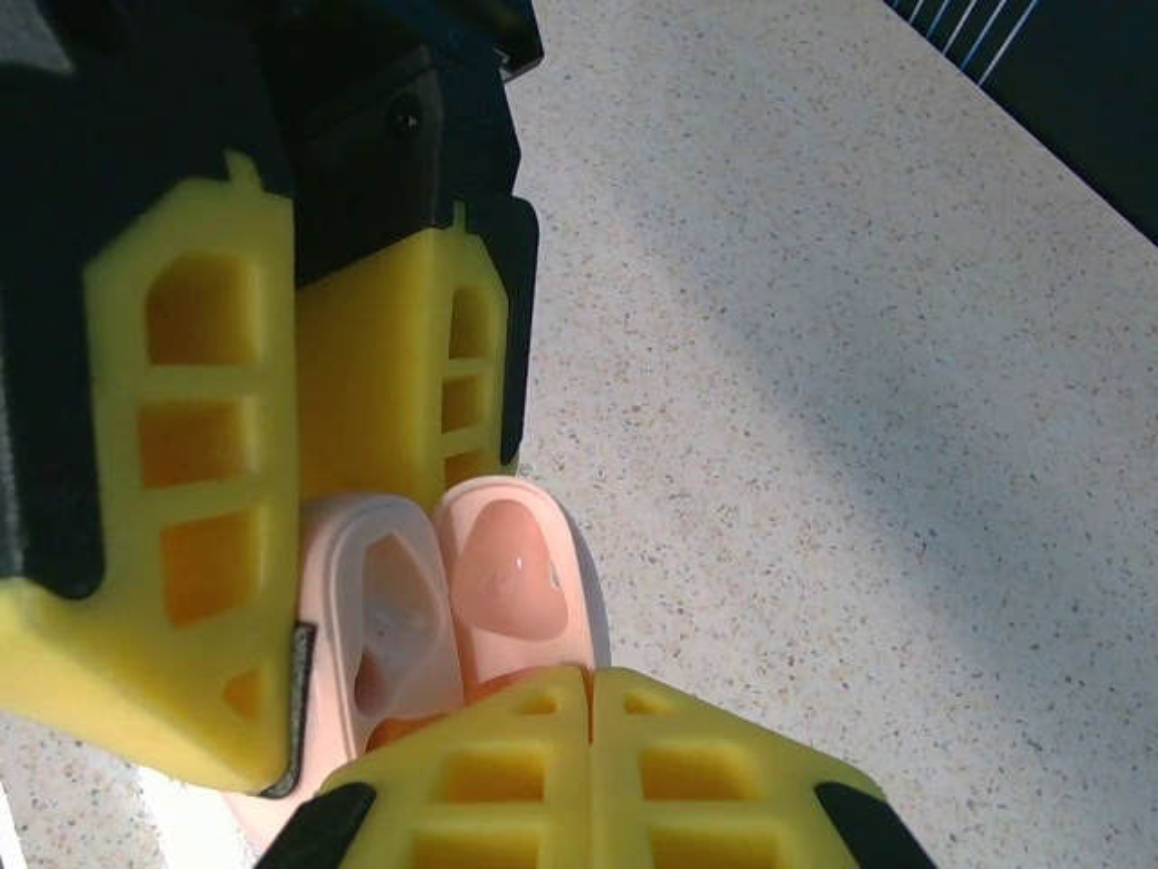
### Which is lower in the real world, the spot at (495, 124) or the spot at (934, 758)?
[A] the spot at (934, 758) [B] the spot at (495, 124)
A

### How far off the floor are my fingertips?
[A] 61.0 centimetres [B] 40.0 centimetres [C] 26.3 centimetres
C

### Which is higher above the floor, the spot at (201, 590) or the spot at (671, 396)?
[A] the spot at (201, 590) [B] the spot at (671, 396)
A

